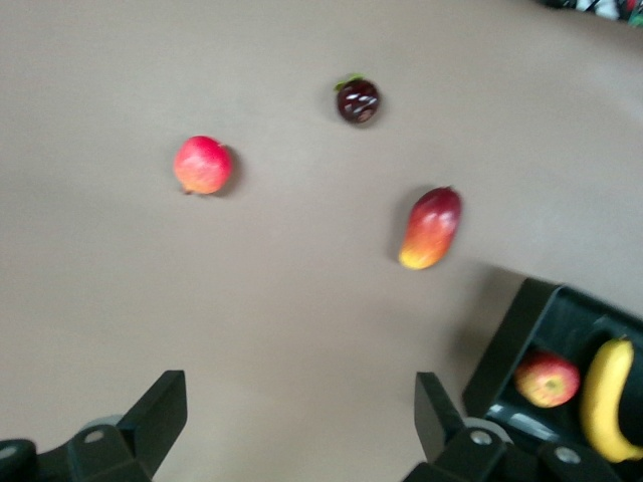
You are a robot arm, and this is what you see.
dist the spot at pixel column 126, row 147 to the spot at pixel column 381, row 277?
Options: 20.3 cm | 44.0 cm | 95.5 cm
44.0 cm
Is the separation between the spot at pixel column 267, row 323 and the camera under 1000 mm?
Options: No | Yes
Yes
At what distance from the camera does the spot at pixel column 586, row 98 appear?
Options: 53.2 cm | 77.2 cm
53.2 cm
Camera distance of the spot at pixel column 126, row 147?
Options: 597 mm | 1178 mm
597 mm
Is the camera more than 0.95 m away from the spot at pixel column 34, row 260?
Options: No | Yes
No
